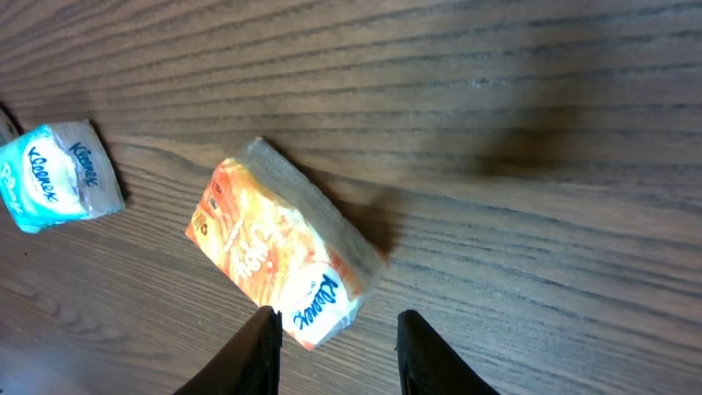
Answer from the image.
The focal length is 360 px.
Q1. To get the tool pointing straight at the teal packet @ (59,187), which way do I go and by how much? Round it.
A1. 15 cm to the left, 0 cm up.

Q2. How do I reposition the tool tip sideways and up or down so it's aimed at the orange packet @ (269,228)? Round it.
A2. 3 cm to the left, 1 cm up.

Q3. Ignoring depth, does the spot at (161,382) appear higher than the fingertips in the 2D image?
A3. No.

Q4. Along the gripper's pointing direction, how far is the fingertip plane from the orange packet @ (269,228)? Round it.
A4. About 4 cm.

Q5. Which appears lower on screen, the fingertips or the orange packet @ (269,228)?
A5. The fingertips.

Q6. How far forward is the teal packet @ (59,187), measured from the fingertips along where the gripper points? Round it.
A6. About 9 cm.

